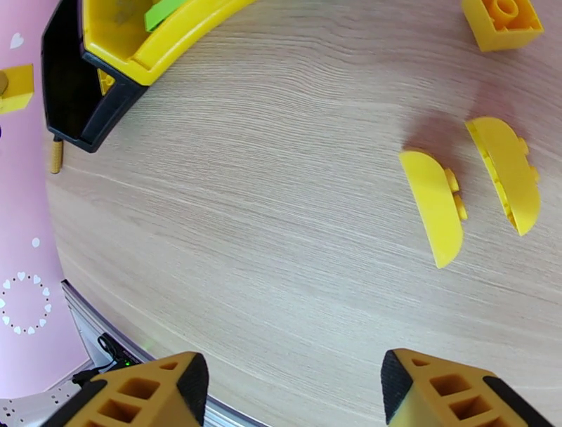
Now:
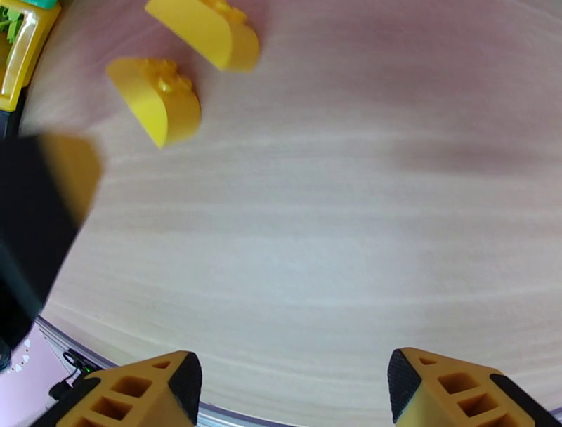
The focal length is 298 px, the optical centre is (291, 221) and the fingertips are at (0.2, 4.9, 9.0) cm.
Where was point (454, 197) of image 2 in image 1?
out of view
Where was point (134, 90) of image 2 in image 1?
[433, 201]
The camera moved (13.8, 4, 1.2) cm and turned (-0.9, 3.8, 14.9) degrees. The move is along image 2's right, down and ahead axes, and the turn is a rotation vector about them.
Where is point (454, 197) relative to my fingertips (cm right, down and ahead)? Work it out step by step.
Same point in image 1: out of view, so can't triangulate
Depth ≈ 13.3 cm
Right of the camera ≈ 8.3 cm
Down from the camera ≈ -1.2 cm
From the fingertips = (right, down, depth) - fingertips = (8.3, -1.2, 13.3) - (0.2, 4.9, 9.0) = (8.1, -6.1, 4.3) cm
Is that point where the fingertips would close? no
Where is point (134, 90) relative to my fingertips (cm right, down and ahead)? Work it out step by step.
Same point in image 1: (433, 201)
Lens distortion: too large to triangulate
Depth ≈ 12.3 cm
Right of the camera ≈ -8.0 cm
Down from the camera ≈ -6.7 cm
From the fingertips = (right, down, depth) - fingertips = (-8.0, -6.7, 12.3) - (0.2, 4.9, 9.0) = (-8.2, -11.6, 3.3) cm
Is that point where the fingertips would close? no
